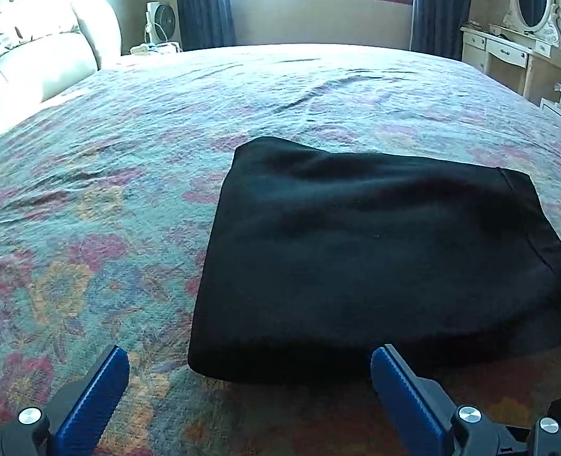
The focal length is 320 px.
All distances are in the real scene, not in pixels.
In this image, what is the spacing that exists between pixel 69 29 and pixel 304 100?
1.366 metres

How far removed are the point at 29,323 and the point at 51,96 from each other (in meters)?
1.251

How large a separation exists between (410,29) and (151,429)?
347.0 centimetres

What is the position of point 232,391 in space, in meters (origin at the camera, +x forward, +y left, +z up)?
(0.163, 0.026, -0.091)

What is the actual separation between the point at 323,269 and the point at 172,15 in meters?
2.939

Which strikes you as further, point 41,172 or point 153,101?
point 153,101

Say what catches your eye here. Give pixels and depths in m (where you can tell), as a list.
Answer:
- small fan (162,22): 2.156 m
- oval mirror (527,15)
- black pants (385,251): 0.198 m
- floral bedspread (65,224): 0.331 m

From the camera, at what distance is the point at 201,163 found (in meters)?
0.423

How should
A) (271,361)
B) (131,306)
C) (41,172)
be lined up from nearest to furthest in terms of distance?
(271,361) → (131,306) → (41,172)

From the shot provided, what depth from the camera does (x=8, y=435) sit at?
45mm

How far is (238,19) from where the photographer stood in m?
2.592

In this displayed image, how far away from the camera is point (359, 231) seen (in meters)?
0.214

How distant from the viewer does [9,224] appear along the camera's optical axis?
1.108 ft

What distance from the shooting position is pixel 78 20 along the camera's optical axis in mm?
1156

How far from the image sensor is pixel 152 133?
0.532 meters

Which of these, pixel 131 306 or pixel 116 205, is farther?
pixel 116 205

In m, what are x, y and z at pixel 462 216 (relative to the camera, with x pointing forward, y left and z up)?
(0.223, -0.142, 0.012)

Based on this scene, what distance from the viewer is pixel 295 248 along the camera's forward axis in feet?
0.663
